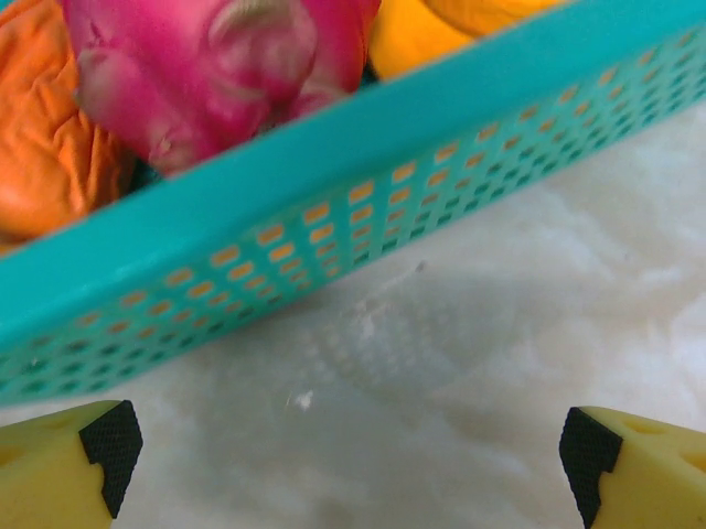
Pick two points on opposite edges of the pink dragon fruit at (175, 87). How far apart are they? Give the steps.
Real size ≈ 8.0 cm
Endpoints: (78, 87), (356, 87)
Apparent size = 356 - 78 = 278 px
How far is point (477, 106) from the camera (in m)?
0.063
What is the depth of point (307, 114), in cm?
11.9
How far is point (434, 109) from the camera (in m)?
0.063
